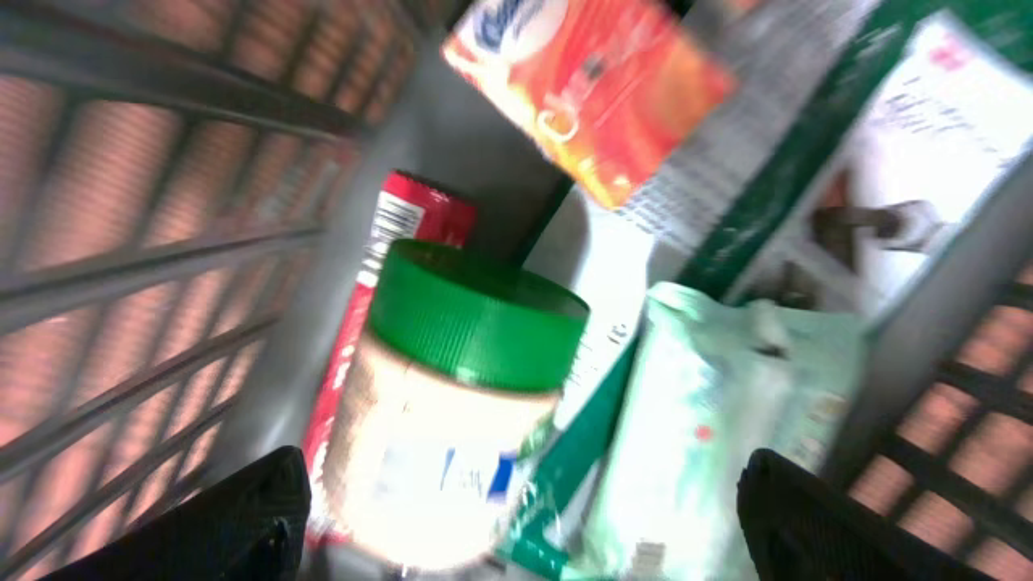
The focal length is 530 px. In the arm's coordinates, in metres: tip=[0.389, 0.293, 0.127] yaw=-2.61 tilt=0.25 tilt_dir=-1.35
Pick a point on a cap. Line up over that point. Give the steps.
Cap: at (472, 315)
Going straight down, the gripper lands at: (504, 381)
Offset right in the image ≈ -0.009 m
Offset up in the image ≈ 0.018 m
Image right, in the arm's axes = (cos(yaw), sin(yaw)) = (cos(-2.61), sin(-2.61)) = (-0.862, -0.507)
Image up, in the arm's axes = (-sin(yaw), cos(yaw)) = (0.507, -0.862)
Move = offset right × image right + offset up × image up = -0.009 × (-0.862, -0.507) + 0.018 × (0.507, -0.862) = (0.017, -0.011) m
Target = tip + move = (0.389, 0.293) + (0.017, -0.011) = (0.406, 0.282) m
Distance to move = √(0.017² + (-0.011)²) = 0.02025 m
Lined up already (within 0.02 m)? 0.02025 ≥ 0.02, so no
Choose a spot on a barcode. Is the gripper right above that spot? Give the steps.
Barcode: at (399, 215)
Going straight down, the gripper lands at: (504, 381)
Offset right in the image ≈ -0.035 m
Offset up in the image ≈ 0.039 m
Image right, in the arm's axes = (cos(yaw), sin(yaw)) = (cos(-2.61), sin(-2.61)) = (-0.862, -0.507)
Image up, in the arm's axes = (-sin(yaw), cos(yaw)) = (0.507, -0.862)
Move = offset right × image right + offset up × image up = -0.035 × (-0.862, -0.507) + 0.039 × (0.507, -0.862) = (0.050, -0.016) m
Target = tip + move = (0.389, 0.293) + (0.050, -0.016) = (0.439, 0.277) m
Distance to move = √(0.050² + (-0.016)²) = 0.052 m
Lined up (within 0.02 m)? 0.052 ≥ 0.02, so no
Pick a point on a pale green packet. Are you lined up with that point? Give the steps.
Pale green packet: at (744, 373)
Going straight down, the gripper lands at: (504, 381)
Offset right in the image ≈ 0.082 m
Offset up in the image ≈ -0.012 m
Image right, in the arm's axes = (cos(yaw), sin(yaw)) = (cos(-2.61), sin(-2.61)) = (-0.862, -0.507)
Image up, in the arm's axes = (-sin(yaw), cos(yaw)) = (0.507, -0.862)
Move = offset right × image right + offset up × image up = 0.082 × (-0.862, -0.507) + (-0.012) × (0.507, -0.862) = (-0.077, -0.031) m
Target = tip + move = (0.389, 0.293) + (-0.077, -0.031) = (0.312, 0.262) m
Distance to move = √((-0.077)² + (-0.031)²) = 0.083 m
Lined up (within 0.02 m)? 0.083 ≥ 0.02, so no
